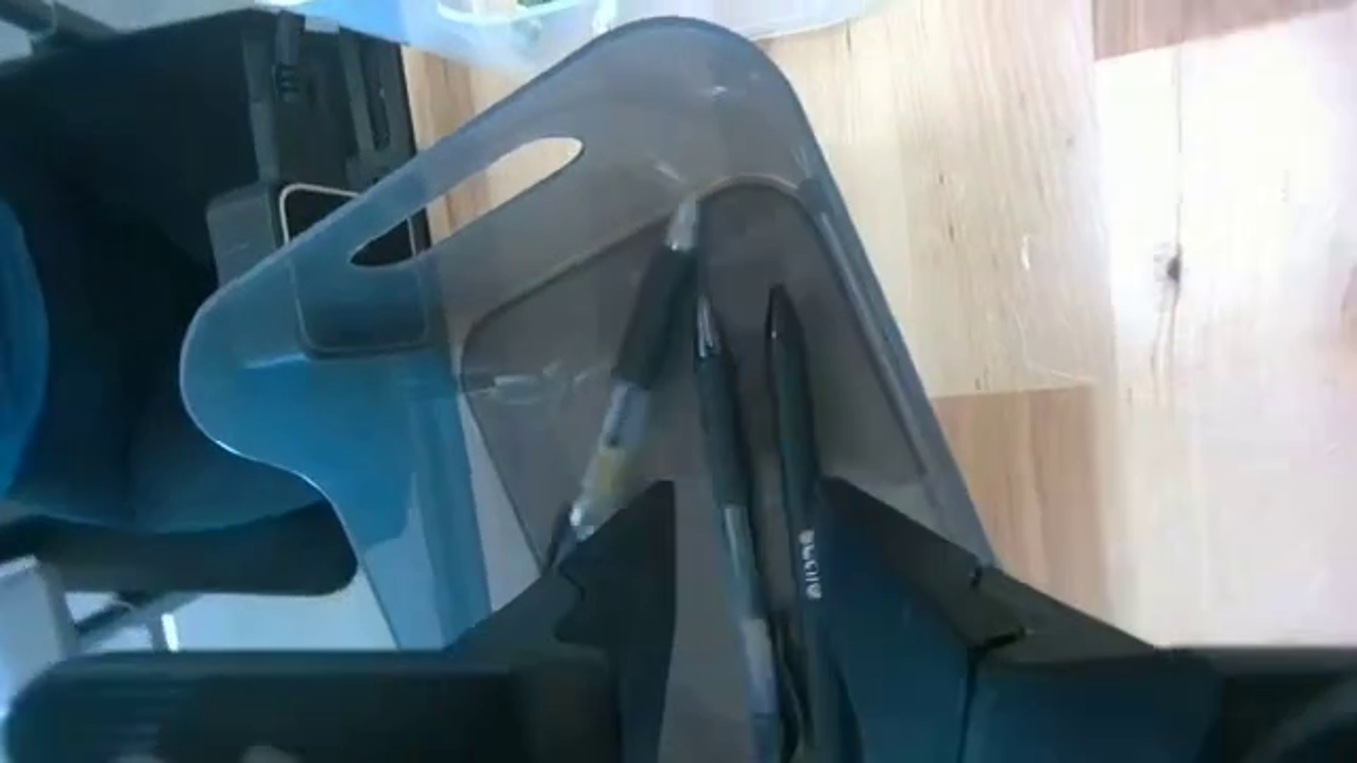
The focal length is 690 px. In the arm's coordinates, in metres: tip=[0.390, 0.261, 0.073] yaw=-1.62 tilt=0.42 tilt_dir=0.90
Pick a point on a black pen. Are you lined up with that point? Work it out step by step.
Black pen: at (785, 335)
Where the gripper would land: (825, 420)
Offset right in the picture ≈ -0.010 m
Offset up in the picture ≈ 0.023 m
Picture right, in the arm's axes = (cos(yaw), sin(yaw)) = (cos(-1.62), sin(-1.62)) = (-0.049, -0.999)
Picture up, in the arm's axes = (-sin(yaw), cos(yaw)) = (0.999, -0.049)
Move = offset right * picture right + offset up * picture up = -0.010 * (-0.049, -0.999) + 0.023 * (0.999, -0.049) = (0.023, 0.009) m
Goal = tip + move = (0.390, 0.261) + (0.023, 0.009) = (0.413, 0.270) m
Length of the move = sqrt(0.023^2 + 0.009^2) = 0.025 m
Lined up (within 0.02 m)? 0.025 >= 0.02, so no
